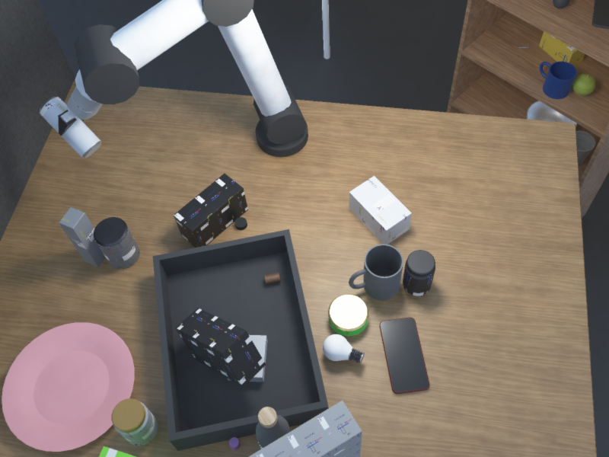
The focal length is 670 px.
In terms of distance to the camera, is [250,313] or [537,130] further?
[537,130]

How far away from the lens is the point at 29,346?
1403 millimetres

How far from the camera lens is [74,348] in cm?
141.2

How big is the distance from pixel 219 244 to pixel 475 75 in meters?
1.25

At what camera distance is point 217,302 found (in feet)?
4.77

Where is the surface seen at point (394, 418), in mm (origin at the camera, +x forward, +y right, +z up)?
(1305, 176, -371)

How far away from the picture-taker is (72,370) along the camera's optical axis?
4.554 feet

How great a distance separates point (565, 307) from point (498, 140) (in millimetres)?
458

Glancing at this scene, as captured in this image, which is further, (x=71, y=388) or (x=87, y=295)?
(x=87, y=295)

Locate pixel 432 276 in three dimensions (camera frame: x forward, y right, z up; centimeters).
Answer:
(138.2, 26.5, -9.8)

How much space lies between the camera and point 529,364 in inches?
53.04

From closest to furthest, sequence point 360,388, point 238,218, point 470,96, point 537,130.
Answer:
point 360,388 < point 238,218 < point 537,130 < point 470,96

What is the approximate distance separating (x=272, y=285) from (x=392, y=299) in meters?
0.26

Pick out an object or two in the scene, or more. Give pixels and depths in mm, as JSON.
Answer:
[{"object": "box", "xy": [82, 236], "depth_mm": 1417}, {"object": "jar", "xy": [135, 422], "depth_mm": 1224}, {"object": "phone", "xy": [404, 356], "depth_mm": 1362}, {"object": "can", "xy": [74, 132], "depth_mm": 1398}]

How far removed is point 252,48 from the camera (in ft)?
4.49

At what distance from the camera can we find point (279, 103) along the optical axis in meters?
1.53

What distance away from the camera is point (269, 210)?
1576mm

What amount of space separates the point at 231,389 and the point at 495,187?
30.14 inches
